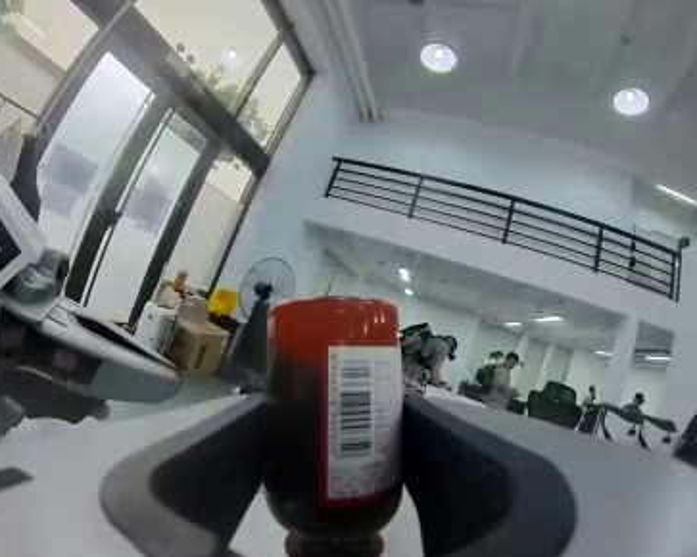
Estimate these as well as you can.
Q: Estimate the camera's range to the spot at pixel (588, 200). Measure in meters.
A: 3.80 metres
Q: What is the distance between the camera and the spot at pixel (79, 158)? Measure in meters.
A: 1.65 metres
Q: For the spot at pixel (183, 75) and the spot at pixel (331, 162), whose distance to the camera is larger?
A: The spot at pixel (331, 162)
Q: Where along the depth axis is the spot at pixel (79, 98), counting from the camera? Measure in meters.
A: 1.45 metres
